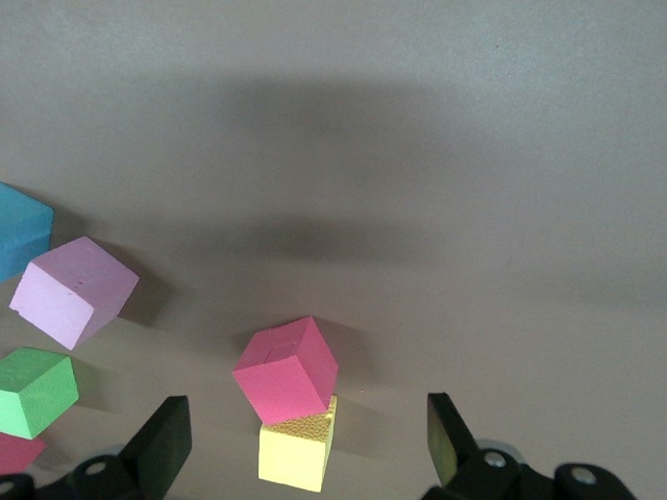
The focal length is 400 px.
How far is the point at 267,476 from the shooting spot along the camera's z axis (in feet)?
1.194

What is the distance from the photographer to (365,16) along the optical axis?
0.264 meters

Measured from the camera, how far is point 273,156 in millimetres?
311

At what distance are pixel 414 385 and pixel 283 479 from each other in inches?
5.70

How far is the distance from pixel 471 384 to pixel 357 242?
0.545 feet

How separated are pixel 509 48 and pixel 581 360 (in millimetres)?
250

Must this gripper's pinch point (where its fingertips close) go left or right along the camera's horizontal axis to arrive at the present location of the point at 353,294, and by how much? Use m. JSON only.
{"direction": "right", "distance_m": 0.026}

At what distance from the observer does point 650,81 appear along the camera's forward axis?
0.819 feet

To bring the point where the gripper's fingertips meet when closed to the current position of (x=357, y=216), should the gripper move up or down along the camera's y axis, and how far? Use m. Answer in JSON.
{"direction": "up", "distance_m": 0.088}

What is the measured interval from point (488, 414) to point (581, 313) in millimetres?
125

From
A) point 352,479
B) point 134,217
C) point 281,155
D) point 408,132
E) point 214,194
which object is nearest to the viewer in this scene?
point 408,132

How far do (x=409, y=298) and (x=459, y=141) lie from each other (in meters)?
0.131

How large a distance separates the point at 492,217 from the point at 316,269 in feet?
0.476

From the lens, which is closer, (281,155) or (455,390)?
(281,155)

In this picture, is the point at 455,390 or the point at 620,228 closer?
the point at 620,228

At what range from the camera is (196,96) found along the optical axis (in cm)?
30.3

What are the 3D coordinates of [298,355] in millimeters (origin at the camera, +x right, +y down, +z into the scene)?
(-29, 80, 312)

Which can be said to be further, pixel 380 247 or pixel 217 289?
pixel 217 289

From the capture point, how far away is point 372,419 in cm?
39.2

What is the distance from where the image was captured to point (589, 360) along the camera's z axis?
1.077 feet

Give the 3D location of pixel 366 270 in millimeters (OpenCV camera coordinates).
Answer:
(25, 15, 333)

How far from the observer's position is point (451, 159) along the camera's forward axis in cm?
28.8

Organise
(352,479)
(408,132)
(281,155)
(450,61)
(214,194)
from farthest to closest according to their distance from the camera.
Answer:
(352,479)
(214,194)
(281,155)
(408,132)
(450,61)

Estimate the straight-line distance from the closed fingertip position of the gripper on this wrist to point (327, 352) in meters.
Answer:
0.203

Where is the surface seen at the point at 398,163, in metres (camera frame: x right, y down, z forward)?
(0.046, -0.065, 0.296)

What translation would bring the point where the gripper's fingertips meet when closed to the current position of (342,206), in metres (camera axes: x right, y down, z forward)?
(0.016, -0.095, 0.152)

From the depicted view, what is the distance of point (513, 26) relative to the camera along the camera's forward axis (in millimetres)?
251
